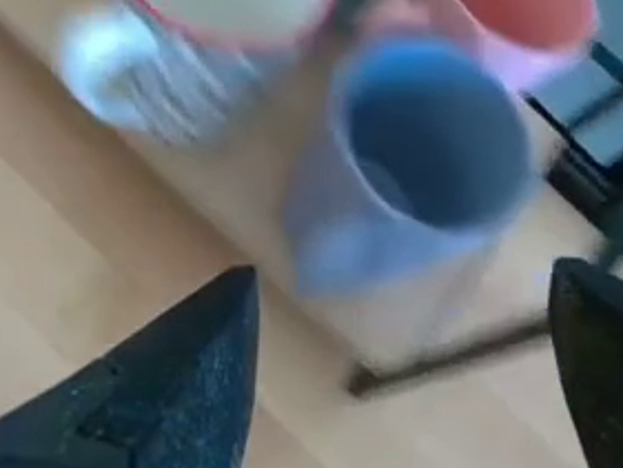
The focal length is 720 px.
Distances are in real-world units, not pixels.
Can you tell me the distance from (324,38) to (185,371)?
1.143 feet

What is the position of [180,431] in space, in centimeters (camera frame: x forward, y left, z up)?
(6.9, 1.2, -1.8)

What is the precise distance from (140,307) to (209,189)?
0.068 meters

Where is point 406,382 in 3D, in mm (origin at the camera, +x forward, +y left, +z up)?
(333, -44, -67)

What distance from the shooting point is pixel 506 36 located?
358mm

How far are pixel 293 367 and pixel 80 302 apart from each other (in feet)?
0.356

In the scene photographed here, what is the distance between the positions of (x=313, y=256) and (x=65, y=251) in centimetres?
14.5

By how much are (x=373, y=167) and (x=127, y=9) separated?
0.135m

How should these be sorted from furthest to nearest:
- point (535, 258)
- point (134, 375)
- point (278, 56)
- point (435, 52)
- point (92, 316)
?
point (535, 258), point (92, 316), point (435, 52), point (278, 56), point (134, 375)

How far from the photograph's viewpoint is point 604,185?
465mm

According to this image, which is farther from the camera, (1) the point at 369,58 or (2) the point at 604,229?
(2) the point at 604,229

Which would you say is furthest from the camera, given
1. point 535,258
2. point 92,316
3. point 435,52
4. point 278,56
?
point 535,258

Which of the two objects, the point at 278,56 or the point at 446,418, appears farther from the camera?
the point at 446,418

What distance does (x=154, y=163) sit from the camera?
346 mm

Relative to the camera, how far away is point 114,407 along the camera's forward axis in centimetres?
6.6

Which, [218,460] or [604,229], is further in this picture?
[604,229]

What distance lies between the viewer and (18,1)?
34.9 centimetres

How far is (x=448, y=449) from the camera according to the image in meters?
0.387

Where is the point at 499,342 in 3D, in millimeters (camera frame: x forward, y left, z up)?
(260, -68, -39)

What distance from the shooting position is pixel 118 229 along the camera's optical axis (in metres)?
0.370

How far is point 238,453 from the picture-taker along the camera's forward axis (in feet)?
0.307

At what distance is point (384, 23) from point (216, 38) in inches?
3.94

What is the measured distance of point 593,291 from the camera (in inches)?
3.65
